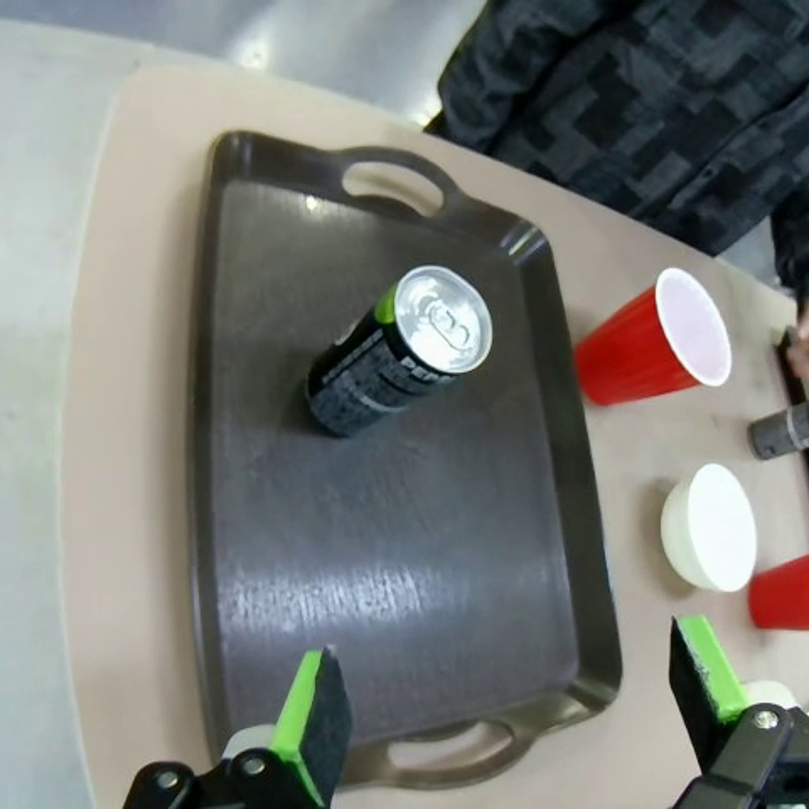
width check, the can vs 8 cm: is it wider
no

